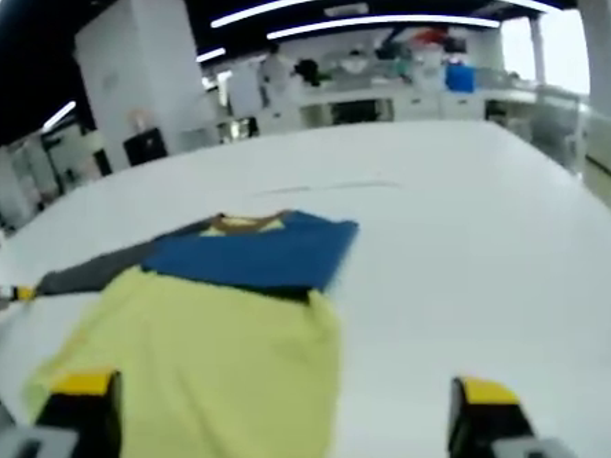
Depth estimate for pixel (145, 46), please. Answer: About 206.2 centimetres.
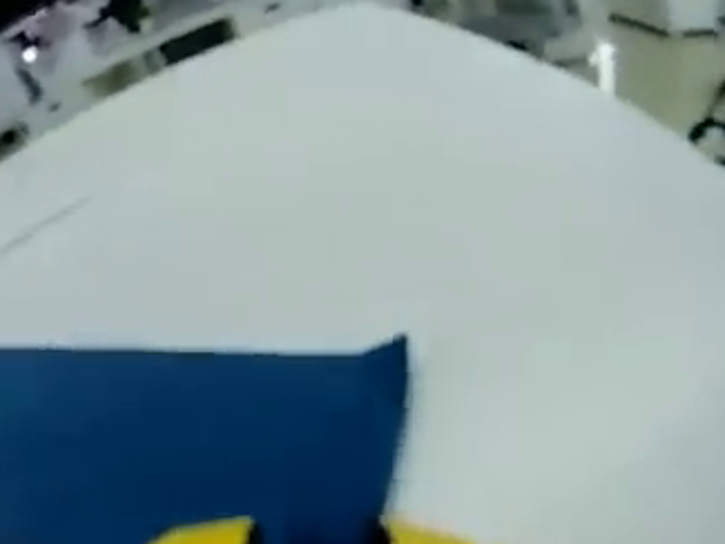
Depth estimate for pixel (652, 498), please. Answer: About 10.5 centimetres.
